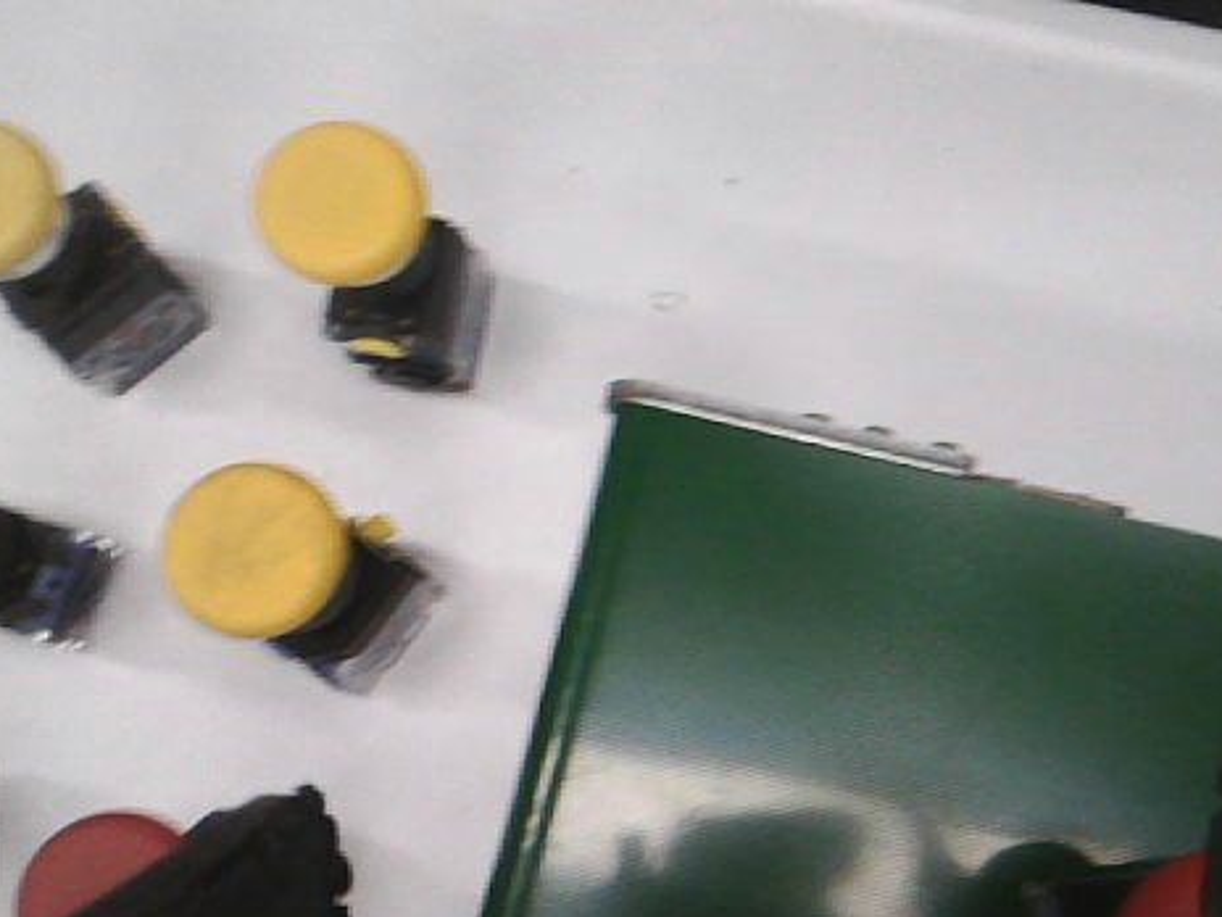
> If we keep only the pixel columns to the left of the red button seen at (104, 849)'s center, is the yellow button seen at (338, 196)'s center kept? Answer in JSON.
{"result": "no"}
> With the camera turned upside down around its lens axis, which side of the yellow button seen at (338, 196) would the red button seen at (104, 849) be on, right or left? Answer in JSON.
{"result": "right"}
